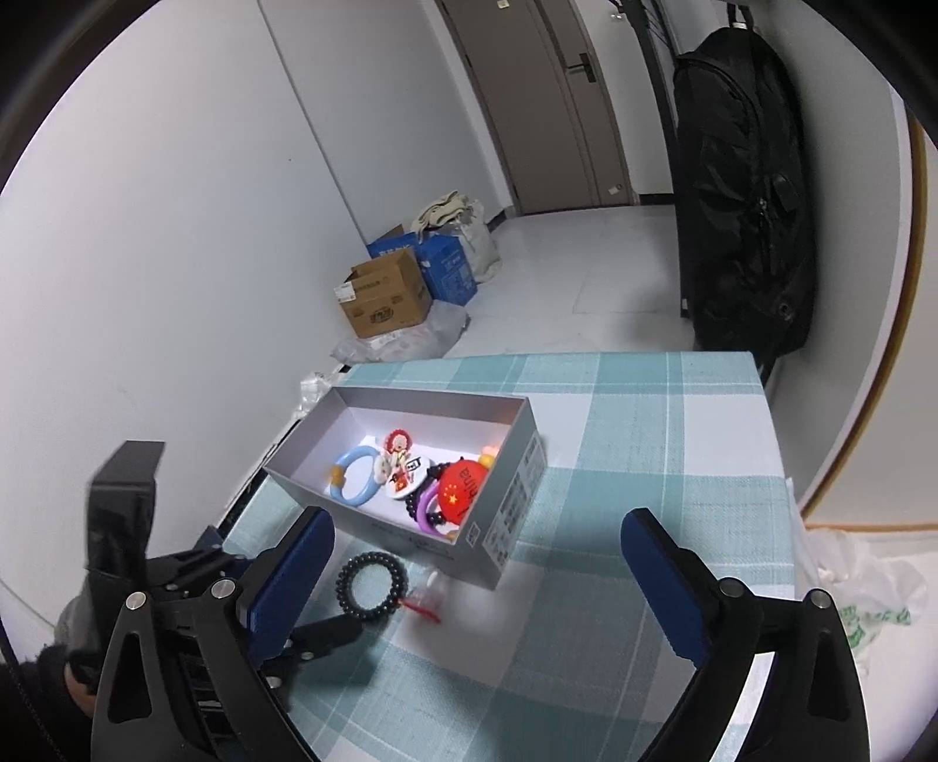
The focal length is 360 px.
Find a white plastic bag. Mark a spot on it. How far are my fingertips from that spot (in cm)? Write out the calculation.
Where the fingertips would meet: at (482, 506), depth ≈ 12.9 cm
White plastic bag: at (434, 337), depth ≈ 117.2 cm
Ahead = object depth − fingertip depth = 117.2 − 12.9 = 104.3 cm
Right of the fingertips ≈ -14.9 cm
Down from the fingertips ≈ -26.6 cm
Distance = √(ahead² + right² + down²) = √(104.3² + (-14.9)² + (-26.6)²) = 108.7 cm
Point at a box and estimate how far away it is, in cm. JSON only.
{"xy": [386, 295], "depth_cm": 111.5}
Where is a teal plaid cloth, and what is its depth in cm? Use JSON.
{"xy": [555, 665], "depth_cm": 14.5}
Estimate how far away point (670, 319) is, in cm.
99.6
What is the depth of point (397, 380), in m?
0.391
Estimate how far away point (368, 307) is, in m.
1.145
